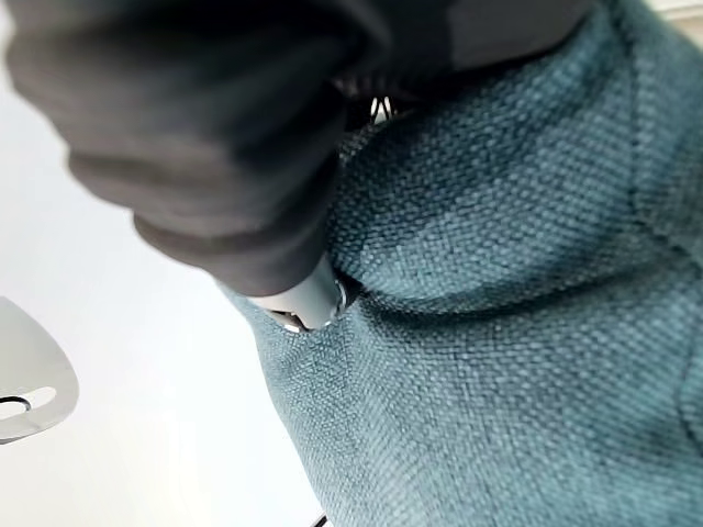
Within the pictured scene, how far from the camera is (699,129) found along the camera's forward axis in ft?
0.238

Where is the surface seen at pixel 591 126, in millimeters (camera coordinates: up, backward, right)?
(32, -71, 53)

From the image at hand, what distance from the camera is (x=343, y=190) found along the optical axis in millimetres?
91

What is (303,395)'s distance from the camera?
123mm

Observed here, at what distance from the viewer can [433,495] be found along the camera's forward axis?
0.331ft

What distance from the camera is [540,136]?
7.4cm

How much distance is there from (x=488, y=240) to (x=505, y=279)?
11 millimetres

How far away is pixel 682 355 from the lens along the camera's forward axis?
0.233ft

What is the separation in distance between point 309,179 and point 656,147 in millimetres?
72

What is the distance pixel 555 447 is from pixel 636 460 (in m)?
0.015

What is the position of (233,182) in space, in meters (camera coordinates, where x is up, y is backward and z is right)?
(0.016, -0.056, -0.016)

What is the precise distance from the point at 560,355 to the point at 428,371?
0.031m

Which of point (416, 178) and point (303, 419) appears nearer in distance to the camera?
point (416, 178)

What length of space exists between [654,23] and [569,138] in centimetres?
3.0

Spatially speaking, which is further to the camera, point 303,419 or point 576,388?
point 303,419

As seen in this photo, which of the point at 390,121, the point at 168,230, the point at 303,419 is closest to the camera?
the point at 168,230

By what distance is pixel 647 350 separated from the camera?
0.238 ft

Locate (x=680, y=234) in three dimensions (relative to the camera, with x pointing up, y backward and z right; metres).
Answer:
(0.010, -0.072, 0.072)

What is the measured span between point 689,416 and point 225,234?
10.2 centimetres

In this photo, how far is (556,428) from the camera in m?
0.085

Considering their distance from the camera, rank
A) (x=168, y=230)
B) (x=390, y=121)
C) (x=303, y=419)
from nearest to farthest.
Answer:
(x=168, y=230), (x=390, y=121), (x=303, y=419)

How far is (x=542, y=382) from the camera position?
86 millimetres
